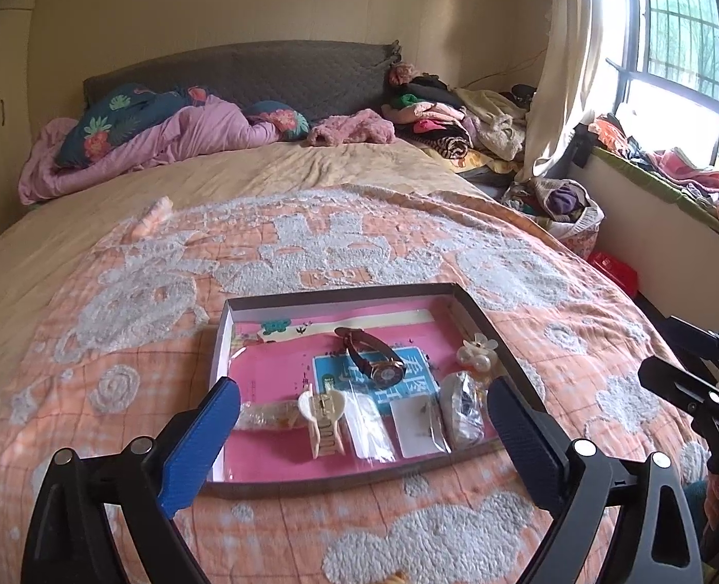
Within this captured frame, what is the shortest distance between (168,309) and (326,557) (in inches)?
14.12

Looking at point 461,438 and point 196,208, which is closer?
point 461,438

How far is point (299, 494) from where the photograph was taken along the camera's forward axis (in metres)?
0.218

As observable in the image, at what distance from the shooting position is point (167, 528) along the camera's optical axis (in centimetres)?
4.0

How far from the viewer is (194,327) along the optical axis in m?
0.356

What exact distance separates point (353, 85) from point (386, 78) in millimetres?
227

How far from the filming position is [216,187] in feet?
2.689

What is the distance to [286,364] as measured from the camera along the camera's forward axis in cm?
32.9

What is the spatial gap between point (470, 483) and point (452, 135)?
1.655 m

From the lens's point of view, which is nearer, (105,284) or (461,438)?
(461,438)

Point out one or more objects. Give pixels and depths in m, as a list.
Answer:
- flower clip [477,354]: 0.322 m
- bed [310,236]: 0.577 m
- watch [378,362]: 0.317 m
- cream clip [324,420]: 0.245 m

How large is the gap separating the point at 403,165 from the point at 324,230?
631 millimetres

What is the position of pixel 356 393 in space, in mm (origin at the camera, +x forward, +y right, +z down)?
(290, -3, 96)

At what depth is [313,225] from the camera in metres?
0.614

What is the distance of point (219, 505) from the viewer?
19.7 centimetres

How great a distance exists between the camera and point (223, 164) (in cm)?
104.2

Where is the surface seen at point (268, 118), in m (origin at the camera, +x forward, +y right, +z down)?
(1.286, -0.428, -0.816)

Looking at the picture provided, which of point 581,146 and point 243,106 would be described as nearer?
point 243,106
